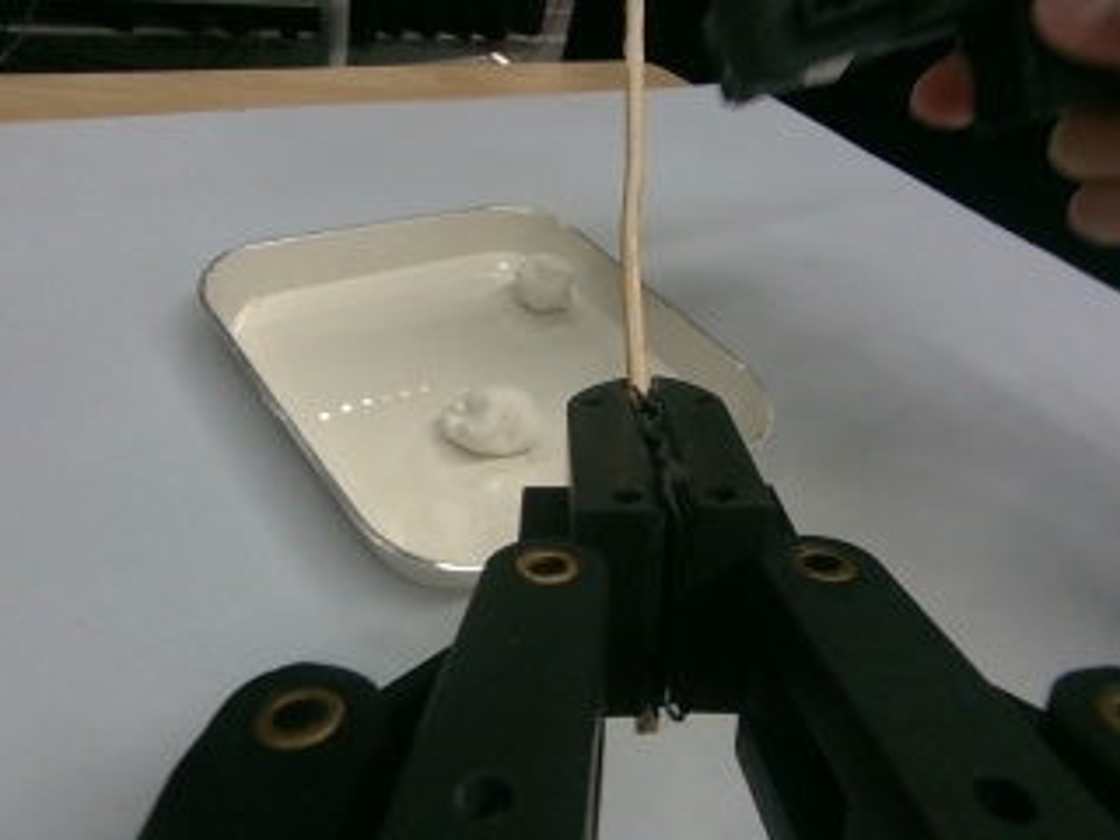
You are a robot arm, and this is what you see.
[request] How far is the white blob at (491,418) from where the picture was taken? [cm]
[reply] Close to 22.7 cm.
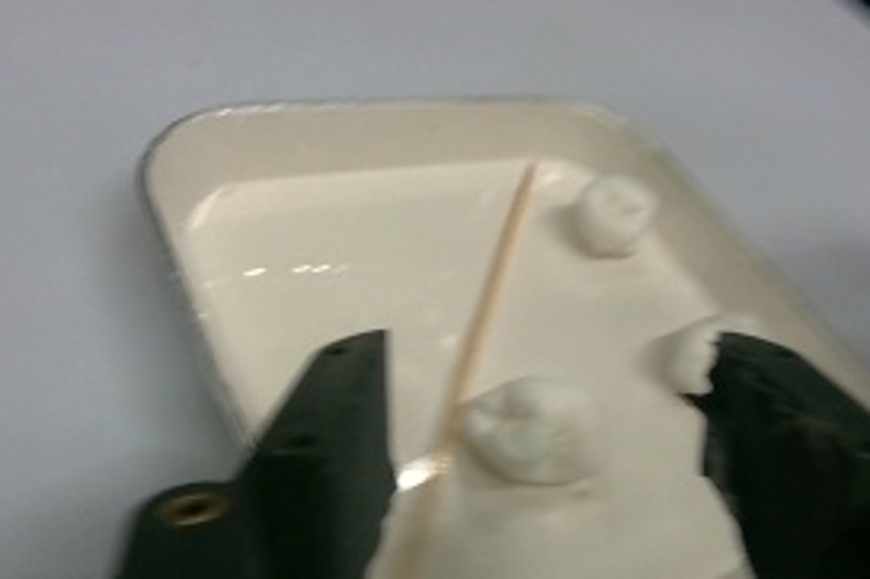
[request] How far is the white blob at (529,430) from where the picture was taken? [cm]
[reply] Close to 14.4 cm.
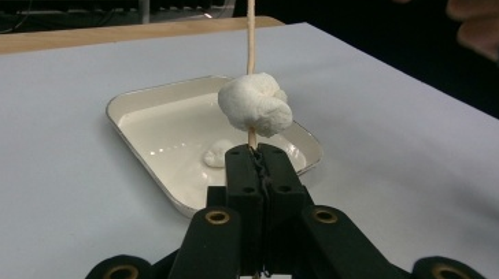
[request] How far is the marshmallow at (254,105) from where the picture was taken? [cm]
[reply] Close to 11.5 cm.
